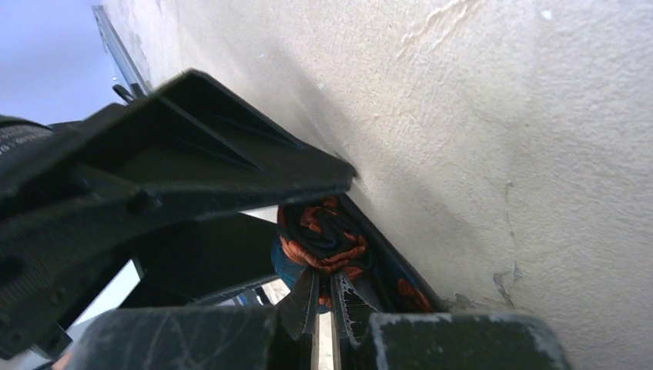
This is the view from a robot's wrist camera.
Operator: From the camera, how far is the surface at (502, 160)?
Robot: 9.0 centimeters
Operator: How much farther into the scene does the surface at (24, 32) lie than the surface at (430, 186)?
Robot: 44.3 centimeters
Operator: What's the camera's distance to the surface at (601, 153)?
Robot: 7.2 centimeters
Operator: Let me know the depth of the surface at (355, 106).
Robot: 13.1 centimeters
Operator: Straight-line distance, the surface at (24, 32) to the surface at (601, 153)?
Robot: 79.7 centimeters
